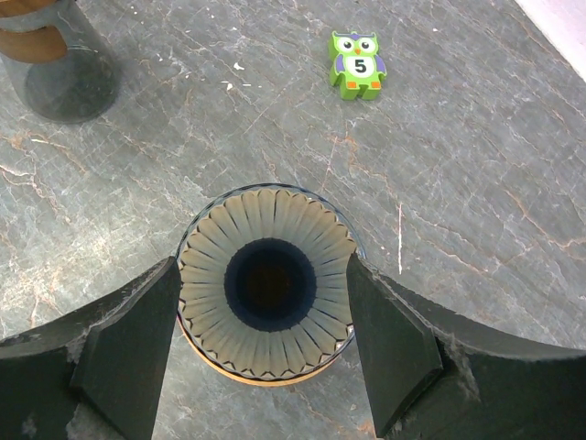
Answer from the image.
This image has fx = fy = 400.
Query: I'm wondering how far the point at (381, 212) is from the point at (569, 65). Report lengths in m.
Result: 0.313 m
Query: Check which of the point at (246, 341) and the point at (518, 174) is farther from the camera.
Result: the point at (518, 174)
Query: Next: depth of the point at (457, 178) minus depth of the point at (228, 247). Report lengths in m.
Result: 0.162 m
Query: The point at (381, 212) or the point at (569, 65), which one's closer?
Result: the point at (381, 212)
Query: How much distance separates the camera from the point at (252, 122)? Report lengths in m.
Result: 0.381 m
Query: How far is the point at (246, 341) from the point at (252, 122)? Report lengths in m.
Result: 0.223 m
